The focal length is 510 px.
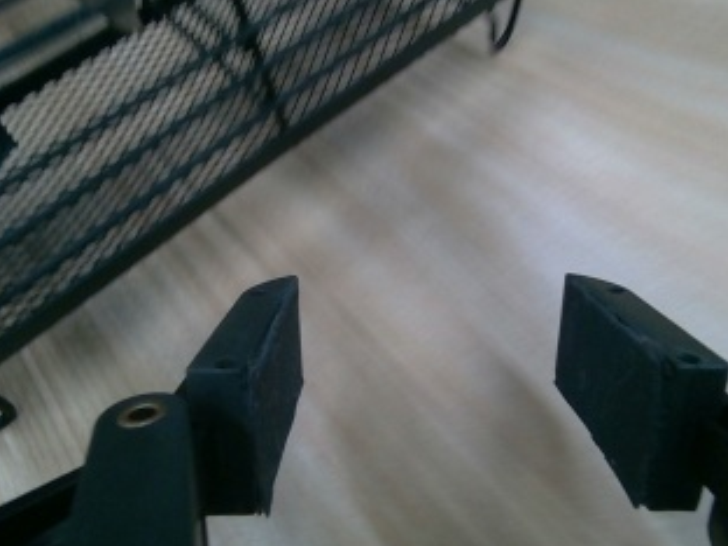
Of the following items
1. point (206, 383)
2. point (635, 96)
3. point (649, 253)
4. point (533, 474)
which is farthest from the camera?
point (635, 96)

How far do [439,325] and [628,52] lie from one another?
0.113m

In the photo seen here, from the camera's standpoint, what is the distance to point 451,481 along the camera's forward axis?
0.346 feet

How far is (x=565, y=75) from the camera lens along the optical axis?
0.158 metres

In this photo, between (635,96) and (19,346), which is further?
(635,96)

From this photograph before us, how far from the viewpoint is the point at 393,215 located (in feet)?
0.466

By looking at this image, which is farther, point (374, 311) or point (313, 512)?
point (374, 311)

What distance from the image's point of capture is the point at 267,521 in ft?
0.354

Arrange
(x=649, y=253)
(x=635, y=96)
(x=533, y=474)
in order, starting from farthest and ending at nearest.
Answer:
(x=635, y=96) → (x=649, y=253) → (x=533, y=474)

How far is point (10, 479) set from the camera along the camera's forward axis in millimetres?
123

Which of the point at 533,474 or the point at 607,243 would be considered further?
the point at 607,243

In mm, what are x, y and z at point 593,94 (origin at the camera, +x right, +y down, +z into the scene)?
(71, -55, 152)

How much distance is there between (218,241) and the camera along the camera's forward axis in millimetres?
148

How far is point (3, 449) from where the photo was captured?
0.127 m

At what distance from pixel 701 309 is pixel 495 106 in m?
0.083

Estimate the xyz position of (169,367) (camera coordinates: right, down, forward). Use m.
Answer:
(-0.049, 0.024, 0.130)

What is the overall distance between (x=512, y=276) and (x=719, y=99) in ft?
0.283

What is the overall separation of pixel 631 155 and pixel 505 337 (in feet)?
0.219

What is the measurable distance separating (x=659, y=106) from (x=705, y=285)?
0.060 m

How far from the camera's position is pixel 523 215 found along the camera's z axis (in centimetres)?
13.5

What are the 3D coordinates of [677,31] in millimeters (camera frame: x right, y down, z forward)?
(102, -79, 160)

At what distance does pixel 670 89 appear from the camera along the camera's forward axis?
0.148 metres

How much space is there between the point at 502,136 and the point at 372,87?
0.147 feet
